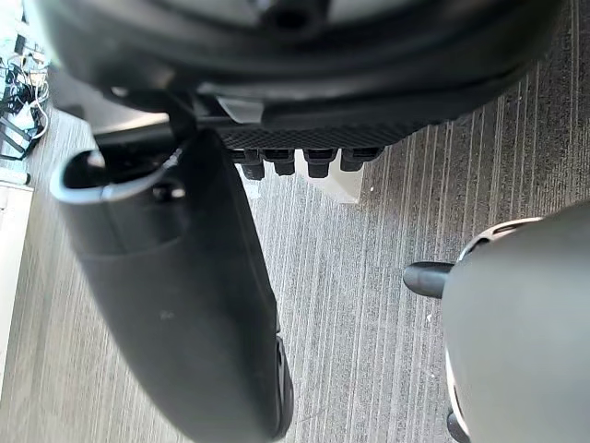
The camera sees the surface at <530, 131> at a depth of 21 in.
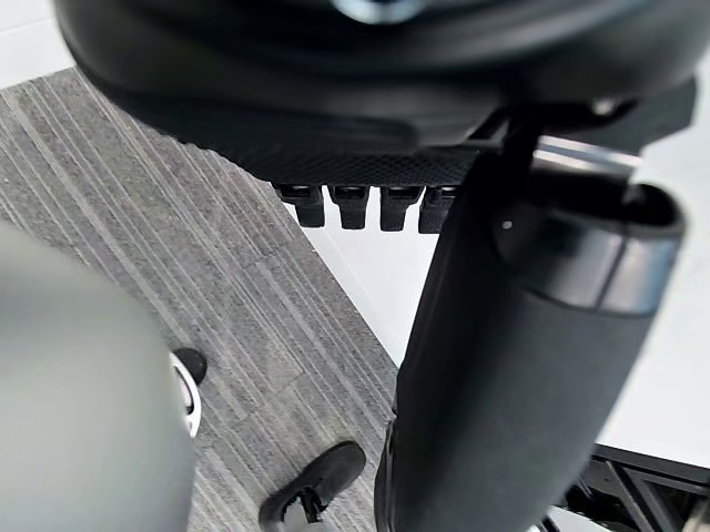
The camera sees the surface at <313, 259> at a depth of 25 in.
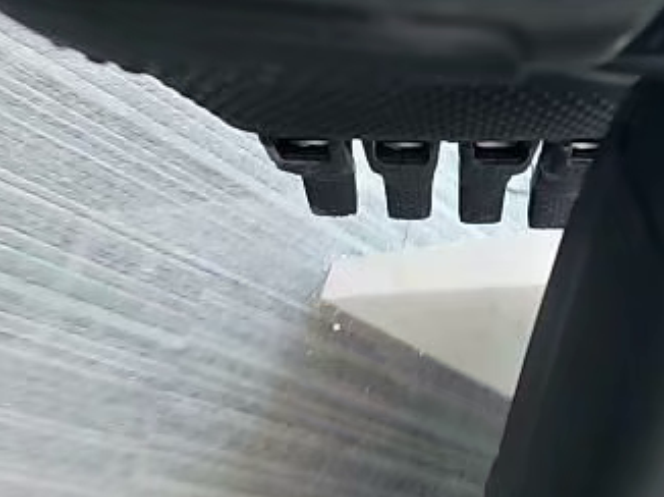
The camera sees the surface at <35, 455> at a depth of 23 in.
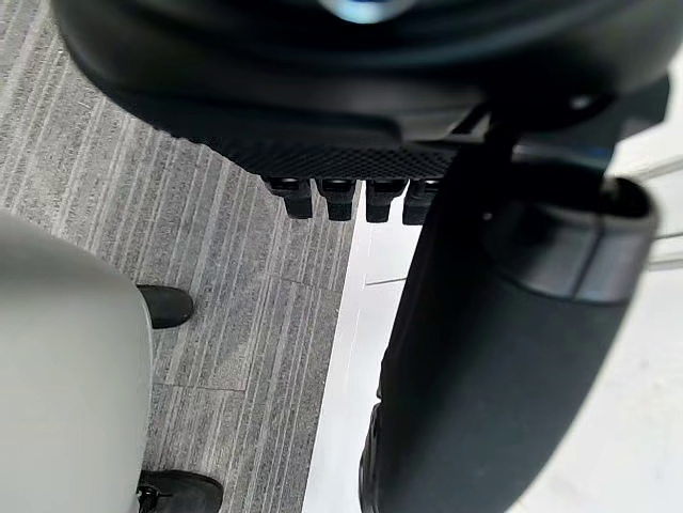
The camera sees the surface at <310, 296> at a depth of 25 in.
